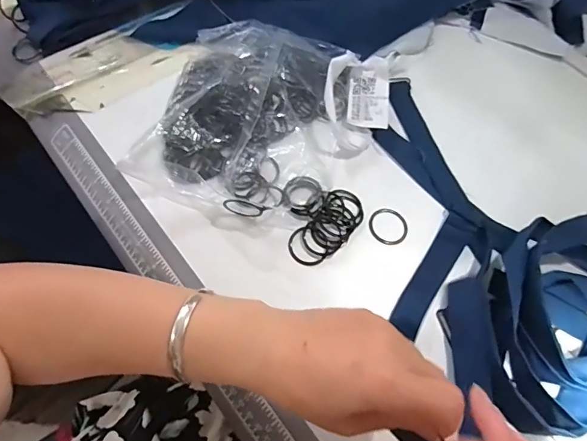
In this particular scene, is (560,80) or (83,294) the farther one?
(560,80)

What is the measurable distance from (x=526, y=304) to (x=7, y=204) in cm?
58.4

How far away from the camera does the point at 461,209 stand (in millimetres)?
415

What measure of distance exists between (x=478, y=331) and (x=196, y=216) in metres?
0.247

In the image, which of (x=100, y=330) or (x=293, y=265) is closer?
(x=100, y=330)

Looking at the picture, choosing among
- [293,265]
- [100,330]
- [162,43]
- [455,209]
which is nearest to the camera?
[100,330]

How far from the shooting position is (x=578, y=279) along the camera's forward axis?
1.302 ft

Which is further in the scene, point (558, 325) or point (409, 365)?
point (558, 325)

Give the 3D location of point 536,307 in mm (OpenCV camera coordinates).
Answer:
(188, 66, 362)

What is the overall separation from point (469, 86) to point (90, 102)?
0.416 metres

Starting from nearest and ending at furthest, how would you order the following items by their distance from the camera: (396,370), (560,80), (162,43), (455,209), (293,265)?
(396,370), (293,265), (455,209), (162,43), (560,80)

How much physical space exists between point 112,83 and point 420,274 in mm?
357

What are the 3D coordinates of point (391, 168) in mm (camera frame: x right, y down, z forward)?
(95, -52, 433)

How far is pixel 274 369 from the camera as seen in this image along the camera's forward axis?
0.263 metres

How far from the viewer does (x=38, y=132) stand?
1.373 feet

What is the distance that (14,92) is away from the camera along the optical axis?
0.415 meters

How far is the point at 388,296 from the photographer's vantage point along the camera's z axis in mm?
377

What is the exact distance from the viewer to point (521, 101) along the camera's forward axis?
51.4 cm

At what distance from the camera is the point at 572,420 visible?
1.105 feet

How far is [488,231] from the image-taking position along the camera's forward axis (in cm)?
40.0

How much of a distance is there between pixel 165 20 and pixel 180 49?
0.145 ft

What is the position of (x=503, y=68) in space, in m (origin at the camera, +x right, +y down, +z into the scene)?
(0.246, -0.180, 0.520)

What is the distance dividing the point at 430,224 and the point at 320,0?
28.3cm
